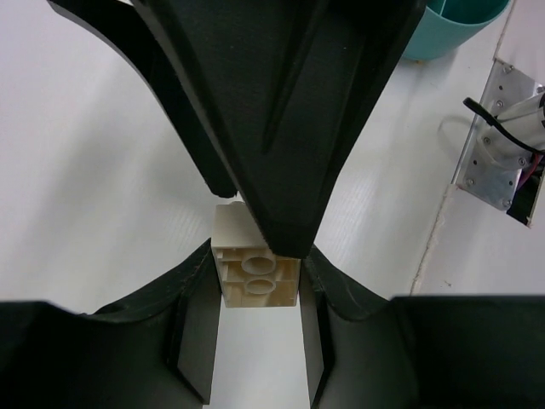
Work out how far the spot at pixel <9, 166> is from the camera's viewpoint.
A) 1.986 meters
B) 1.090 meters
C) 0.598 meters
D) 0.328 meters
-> D) 0.328 meters
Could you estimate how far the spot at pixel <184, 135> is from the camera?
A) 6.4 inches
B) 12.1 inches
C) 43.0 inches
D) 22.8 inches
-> A) 6.4 inches
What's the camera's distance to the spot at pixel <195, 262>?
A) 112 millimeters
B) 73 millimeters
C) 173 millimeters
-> A) 112 millimeters
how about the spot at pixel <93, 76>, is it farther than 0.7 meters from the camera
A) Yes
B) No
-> B) No
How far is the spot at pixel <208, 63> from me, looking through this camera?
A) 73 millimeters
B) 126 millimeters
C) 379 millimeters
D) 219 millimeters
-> A) 73 millimeters
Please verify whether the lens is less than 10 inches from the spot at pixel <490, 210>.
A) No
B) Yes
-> A) No
